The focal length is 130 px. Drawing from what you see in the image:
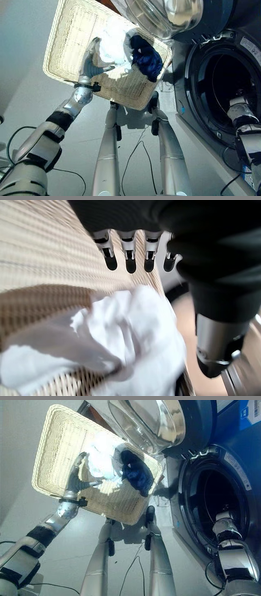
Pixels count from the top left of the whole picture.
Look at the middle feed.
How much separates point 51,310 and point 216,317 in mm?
157

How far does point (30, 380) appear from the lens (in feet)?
0.36

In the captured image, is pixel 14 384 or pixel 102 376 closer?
pixel 14 384

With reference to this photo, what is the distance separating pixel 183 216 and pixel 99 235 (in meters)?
0.07

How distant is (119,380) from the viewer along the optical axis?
13.9 centimetres

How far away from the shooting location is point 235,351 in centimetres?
7.2

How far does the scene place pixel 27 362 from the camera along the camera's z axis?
10.9cm

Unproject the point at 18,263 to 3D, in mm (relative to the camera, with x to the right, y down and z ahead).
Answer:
(-123, -45, 136)

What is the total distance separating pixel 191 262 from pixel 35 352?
144mm

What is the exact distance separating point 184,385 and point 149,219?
0.21 meters

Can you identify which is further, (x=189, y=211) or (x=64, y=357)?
(x=64, y=357)

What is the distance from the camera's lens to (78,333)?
0.14 meters

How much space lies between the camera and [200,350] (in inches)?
3.14

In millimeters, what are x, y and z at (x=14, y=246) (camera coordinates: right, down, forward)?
(-129, -64, 137)

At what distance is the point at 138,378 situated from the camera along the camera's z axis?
0.14 metres

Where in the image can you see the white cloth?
[134,335]

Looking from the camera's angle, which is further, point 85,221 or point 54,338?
point 54,338

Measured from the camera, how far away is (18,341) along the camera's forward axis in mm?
114
